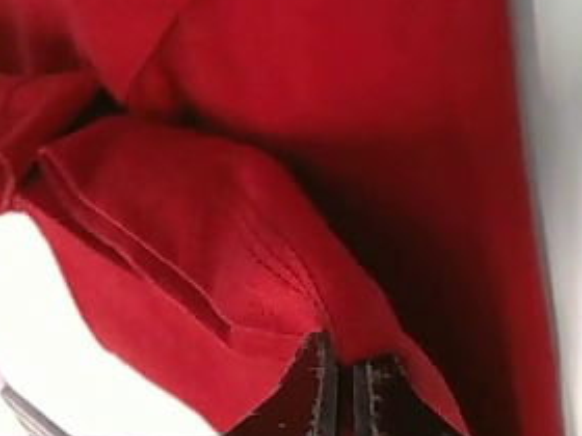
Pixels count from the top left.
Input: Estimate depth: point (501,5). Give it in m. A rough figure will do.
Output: about 0.12m
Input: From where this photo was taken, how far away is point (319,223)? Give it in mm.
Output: about 169mm
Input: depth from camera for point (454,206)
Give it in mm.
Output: about 156mm
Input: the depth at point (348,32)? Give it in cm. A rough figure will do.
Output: about 15cm
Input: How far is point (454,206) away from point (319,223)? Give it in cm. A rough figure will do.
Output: about 3cm
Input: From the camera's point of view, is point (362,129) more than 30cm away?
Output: nope
